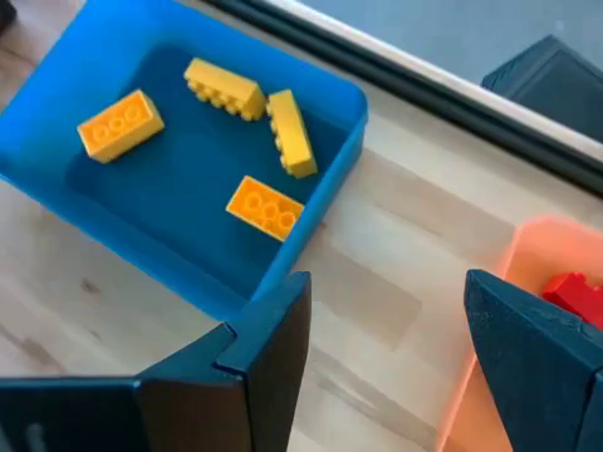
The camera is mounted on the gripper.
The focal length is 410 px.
Query: In standard image coordinates, is the x value of the blue tray @ (145, 201) greater than half the image width?
Result: no
Query: With the least rotation, the arm should get the yellow studded plastic brick @ (128, 123) off the edge of the image. Should the camera yaw left or right?
Result: right
Query: Measuring sideways from the orange tray @ (555, 246), which edge of the frame, right or left, could a ruler reach in the shortest distance?
Result: right
